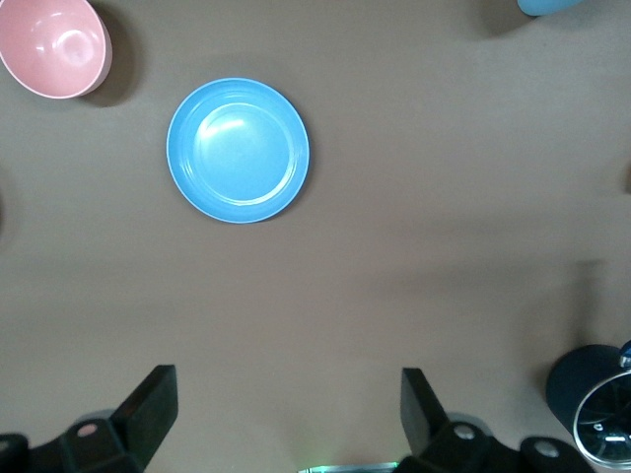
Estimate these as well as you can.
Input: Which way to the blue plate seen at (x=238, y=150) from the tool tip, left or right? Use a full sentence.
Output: Compared with the jaws, the blue plate seen at (x=238, y=150) is off to the left.
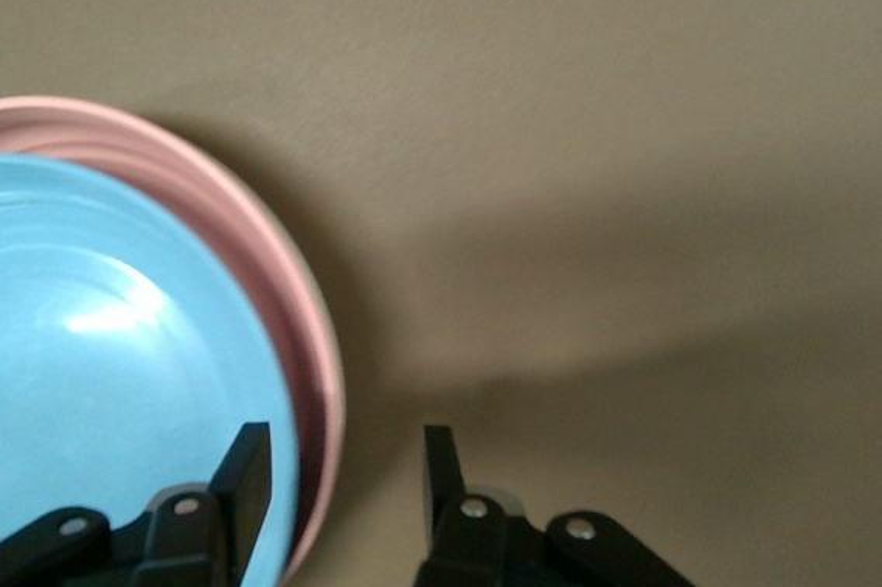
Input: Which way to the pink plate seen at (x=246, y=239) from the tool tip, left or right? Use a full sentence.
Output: Compared with the jaws, the pink plate seen at (x=246, y=239) is off to the left.
